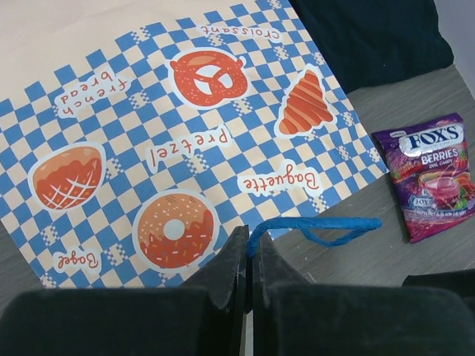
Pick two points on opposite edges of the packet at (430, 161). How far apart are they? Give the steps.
Physical span ≈ 14.9 cm
Edges: (417, 125), (453, 226)
Apparent span = √((453 − 417)² + (226 − 125)²) = 107 px
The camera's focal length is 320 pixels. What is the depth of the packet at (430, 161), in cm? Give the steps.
Distance = focal length × physical span / apparent span = 320 × 14.9 / 107 = 44.6 cm
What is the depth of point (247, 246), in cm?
11.6
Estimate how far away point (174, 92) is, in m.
0.219
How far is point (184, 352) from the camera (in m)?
0.032
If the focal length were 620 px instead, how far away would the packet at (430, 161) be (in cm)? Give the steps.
Distance = focal length × physical span / apparent span = 620 × 14.9 / 107 = 86.3 cm
